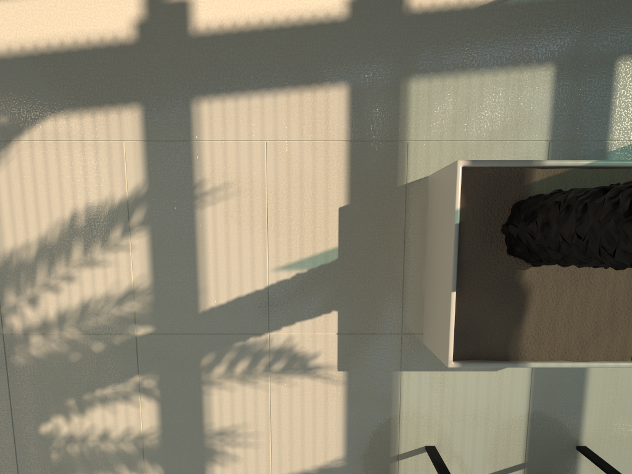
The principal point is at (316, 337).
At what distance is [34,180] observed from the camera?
3155 millimetres

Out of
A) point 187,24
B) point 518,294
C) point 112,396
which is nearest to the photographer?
point 518,294

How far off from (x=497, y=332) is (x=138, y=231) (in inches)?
83.6

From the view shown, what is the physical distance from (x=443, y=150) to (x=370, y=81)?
1.87ft

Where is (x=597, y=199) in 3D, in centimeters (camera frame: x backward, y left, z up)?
(-185, -97, 47)

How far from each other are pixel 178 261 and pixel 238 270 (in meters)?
0.37

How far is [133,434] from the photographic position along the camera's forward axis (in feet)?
11.3

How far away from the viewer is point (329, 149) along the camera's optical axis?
312 centimetres

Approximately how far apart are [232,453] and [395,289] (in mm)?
1467

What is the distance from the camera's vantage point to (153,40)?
3.02 m

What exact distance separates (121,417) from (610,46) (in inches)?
142

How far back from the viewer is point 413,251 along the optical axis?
323cm

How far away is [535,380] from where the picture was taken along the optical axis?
338 cm

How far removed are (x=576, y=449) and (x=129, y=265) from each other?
303 centimetres

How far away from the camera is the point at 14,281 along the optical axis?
3.26 meters

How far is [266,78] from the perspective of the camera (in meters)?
3.05

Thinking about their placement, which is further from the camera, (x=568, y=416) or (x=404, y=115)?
(x=568, y=416)

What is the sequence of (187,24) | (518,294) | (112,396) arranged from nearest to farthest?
(518,294) → (187,24) → (112,396)

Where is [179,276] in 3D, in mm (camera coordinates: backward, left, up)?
(-3256, 824, 369)

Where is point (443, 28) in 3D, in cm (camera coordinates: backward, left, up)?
(-300, -71, 173)

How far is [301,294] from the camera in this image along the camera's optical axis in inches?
129

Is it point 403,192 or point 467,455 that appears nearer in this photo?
point 403,192

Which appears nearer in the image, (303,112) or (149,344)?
(303,112)
